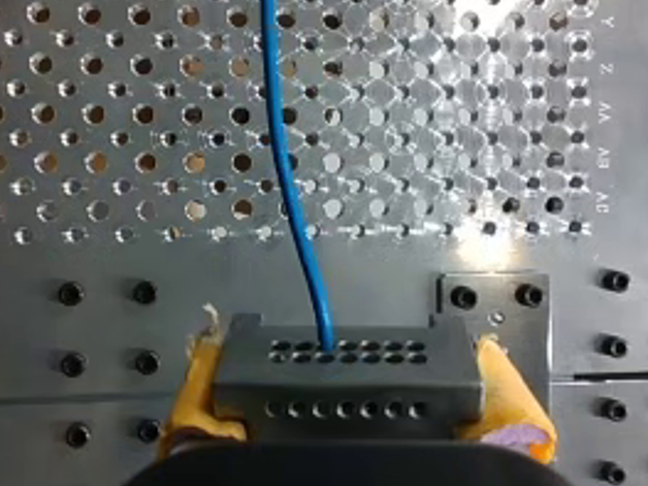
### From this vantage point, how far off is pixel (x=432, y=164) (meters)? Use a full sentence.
The distance between the camera and pixel (x=432, y=164) comes out to 0.327 metres.

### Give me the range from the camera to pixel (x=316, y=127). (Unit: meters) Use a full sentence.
The z-distance from the camera to pixel (x=316, y=127) is 0.321 metres.

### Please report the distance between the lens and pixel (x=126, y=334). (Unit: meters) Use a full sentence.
The camera is separated from pixel (x=126, y=334) by 0.319 metres.

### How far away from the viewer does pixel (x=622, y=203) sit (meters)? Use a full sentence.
Along the camera's viewing axis, pixel (x=622, y=203) is 0.338 metres out.

